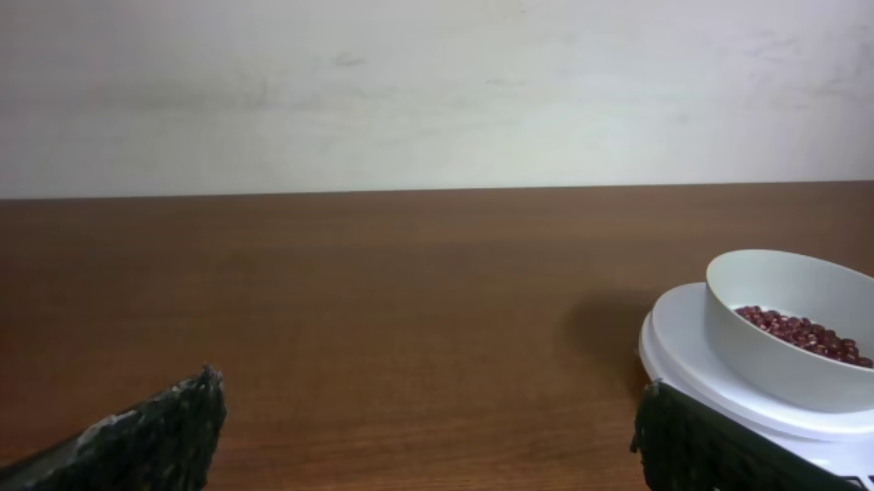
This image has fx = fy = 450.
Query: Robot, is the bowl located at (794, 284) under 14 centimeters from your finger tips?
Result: no
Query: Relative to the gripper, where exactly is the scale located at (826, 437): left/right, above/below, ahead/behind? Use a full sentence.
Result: Relative to the gripper's fingertips, the scale located at (826, 437) is positioned 22.0 centimeters right, 13.4 centimeters down and 10.5 centimeters forward.
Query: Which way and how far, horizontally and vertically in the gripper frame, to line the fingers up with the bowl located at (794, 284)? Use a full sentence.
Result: The sideways and vertical offset from the gripper's axis to the bowl located at (794, 284) is 25.8 centimeters right and 9.2 centimeters down.
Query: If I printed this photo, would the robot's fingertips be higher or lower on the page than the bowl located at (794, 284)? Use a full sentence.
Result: In the photo, the robot's fingertips appear lower than the bowl located at (794, 284).
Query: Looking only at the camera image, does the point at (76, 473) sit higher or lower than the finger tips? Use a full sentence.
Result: In the camera image, the point at (76, 473) appears lower than the finger tips.
